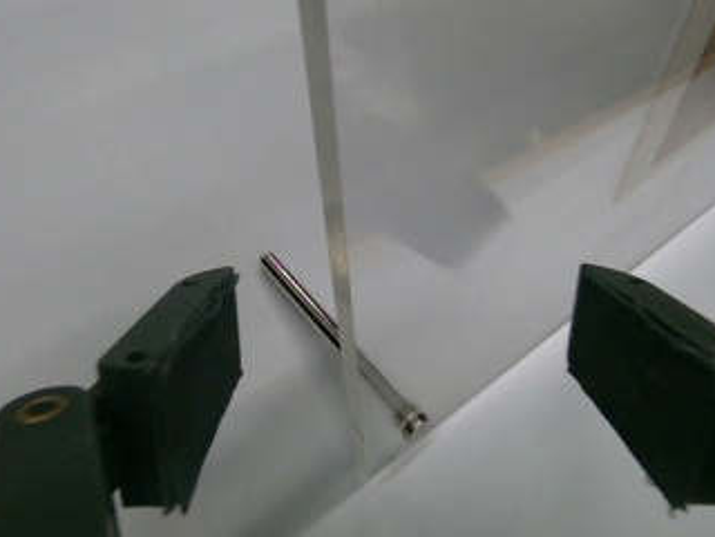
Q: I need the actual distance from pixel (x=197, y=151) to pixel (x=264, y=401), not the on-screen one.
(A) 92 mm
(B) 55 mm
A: A
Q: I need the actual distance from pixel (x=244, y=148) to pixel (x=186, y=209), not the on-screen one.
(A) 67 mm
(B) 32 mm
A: B
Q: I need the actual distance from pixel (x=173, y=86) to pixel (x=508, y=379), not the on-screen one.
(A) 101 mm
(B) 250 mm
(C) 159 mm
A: C
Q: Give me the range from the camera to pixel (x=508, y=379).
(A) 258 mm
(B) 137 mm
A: B
